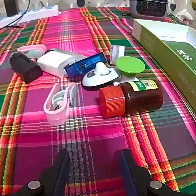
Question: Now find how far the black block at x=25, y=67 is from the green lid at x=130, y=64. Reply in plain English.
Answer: Straight-line distance, the green lid at x=130, y=64 to the black block at x=25, y=67: 5.1 inches.

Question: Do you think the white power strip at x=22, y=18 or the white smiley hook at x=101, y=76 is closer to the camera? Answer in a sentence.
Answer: Of the white power strip at x=22, y=18 and the white smiley hook at x=101, y=76, the lower depth value goes to the white smiley hook.

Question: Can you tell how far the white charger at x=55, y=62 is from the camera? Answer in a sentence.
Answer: From the viewpoint of this photo, the white charger at x=55, y=62 is 7.7 inches away.

